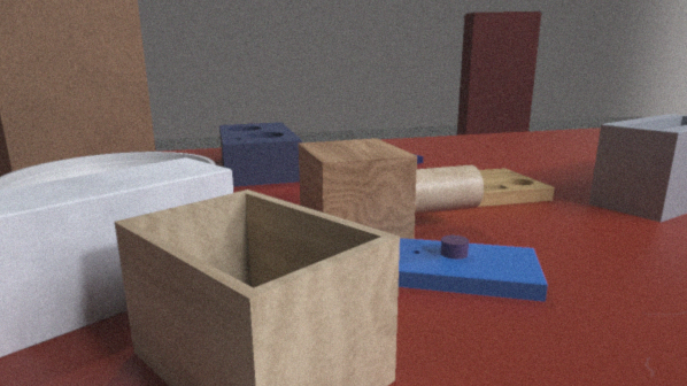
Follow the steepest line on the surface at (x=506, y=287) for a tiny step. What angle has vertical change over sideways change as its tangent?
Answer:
89 degrees
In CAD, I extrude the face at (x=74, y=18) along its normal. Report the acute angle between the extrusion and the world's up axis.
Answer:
90 degrees
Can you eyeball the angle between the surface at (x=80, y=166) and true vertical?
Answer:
16 degrees
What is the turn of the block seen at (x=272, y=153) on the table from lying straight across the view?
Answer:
75 degrees
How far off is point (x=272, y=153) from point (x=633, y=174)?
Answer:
31.0 cm
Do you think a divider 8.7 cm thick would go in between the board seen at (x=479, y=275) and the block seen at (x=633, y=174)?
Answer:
Yes
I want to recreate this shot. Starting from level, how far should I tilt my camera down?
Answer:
16 degrees
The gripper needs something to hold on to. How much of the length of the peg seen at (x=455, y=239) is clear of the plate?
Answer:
0.9 cm
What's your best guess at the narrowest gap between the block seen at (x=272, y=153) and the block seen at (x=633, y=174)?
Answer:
26.1 cm
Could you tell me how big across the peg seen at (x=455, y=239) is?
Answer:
1.6 cm
